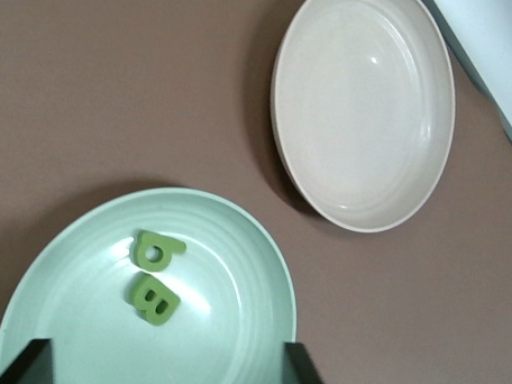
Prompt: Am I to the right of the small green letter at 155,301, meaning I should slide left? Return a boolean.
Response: true

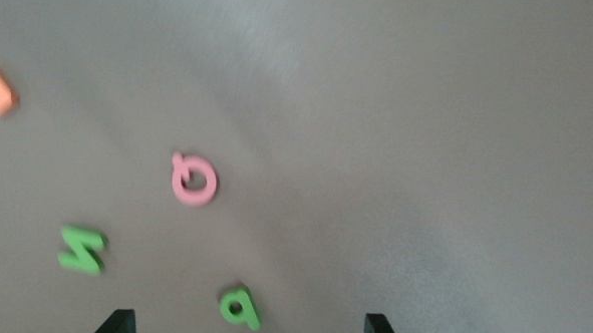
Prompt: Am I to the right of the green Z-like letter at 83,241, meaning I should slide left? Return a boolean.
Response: true

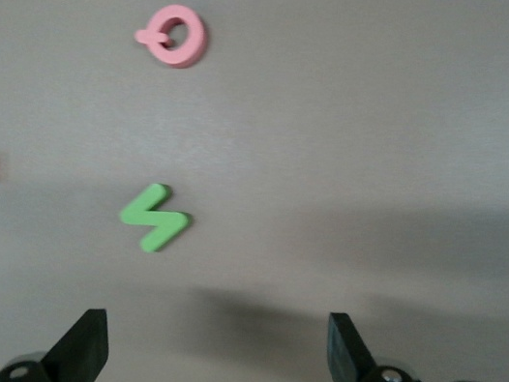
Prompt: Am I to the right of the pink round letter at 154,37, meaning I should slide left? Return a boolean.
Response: true

